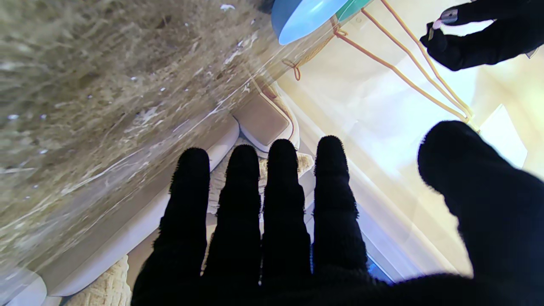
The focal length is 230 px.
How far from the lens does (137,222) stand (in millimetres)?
505

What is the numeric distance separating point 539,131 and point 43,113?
99.6 centimetres

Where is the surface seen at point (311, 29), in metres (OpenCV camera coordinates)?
(0.043, -0.135, 0.259)

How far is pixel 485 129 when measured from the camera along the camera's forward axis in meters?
0.588

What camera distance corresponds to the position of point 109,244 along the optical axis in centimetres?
49.2

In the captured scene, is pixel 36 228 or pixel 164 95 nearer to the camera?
pixel 164 95

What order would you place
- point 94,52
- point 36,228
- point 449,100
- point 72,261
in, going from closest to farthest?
point 94,52, point 36,228, point 72,261, point 449,100

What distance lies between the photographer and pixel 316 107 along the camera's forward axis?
541mm

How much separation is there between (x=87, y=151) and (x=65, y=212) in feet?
0.472

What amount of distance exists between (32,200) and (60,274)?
43.9cm

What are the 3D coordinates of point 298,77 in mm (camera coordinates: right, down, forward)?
(62, -174, 553)

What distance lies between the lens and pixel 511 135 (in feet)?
1.991

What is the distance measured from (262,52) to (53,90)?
0.688 ft

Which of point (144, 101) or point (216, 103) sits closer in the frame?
point (144, 101)

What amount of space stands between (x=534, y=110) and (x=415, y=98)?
0.399 m

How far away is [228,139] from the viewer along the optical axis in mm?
518

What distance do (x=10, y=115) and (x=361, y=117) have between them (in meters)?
0.549

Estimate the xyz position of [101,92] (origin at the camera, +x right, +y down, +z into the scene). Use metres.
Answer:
(-0.096, -0.033, 0.130)

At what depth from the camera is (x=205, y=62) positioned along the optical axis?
19.2cm

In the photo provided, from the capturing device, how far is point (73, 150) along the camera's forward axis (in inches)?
6.36

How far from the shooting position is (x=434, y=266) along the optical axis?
0.483 m

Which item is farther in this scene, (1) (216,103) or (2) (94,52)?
(1) (216,103)

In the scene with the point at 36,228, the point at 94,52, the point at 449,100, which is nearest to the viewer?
the point at 94,52
